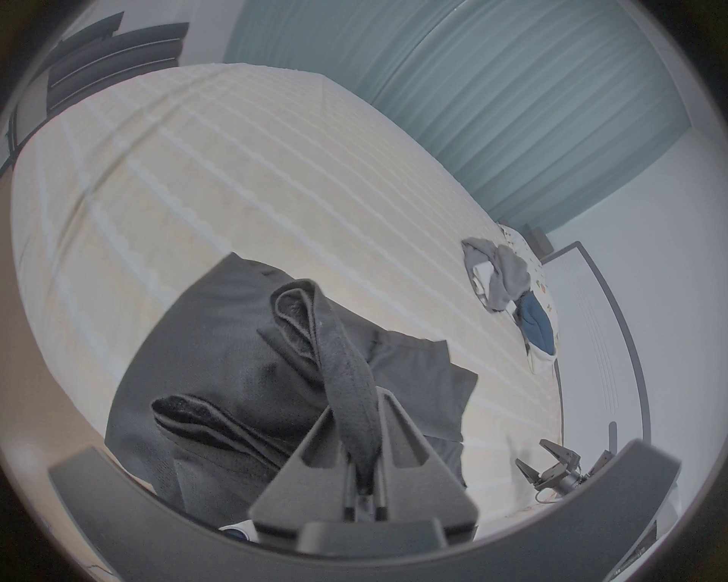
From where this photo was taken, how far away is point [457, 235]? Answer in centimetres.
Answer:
I'd estimate 55.7 centimetres.
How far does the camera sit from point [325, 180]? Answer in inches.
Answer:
12.4 inches, roughly.
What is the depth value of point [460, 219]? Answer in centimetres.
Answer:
I'd say 66.1 centimetres.
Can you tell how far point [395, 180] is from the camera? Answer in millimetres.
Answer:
Looks like 480 millimetres.
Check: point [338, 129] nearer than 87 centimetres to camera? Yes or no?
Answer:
Yes.
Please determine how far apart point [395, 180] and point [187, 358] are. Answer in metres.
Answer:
Roughly 0.551 metres.
